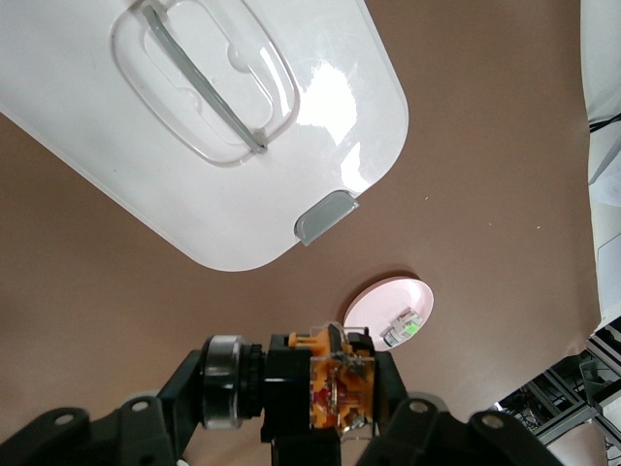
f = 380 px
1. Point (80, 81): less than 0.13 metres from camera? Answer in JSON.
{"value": false}
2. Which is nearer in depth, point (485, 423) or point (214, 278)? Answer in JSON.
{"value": "point (485, 423)"}
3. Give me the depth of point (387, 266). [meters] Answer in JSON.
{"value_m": 0.644}
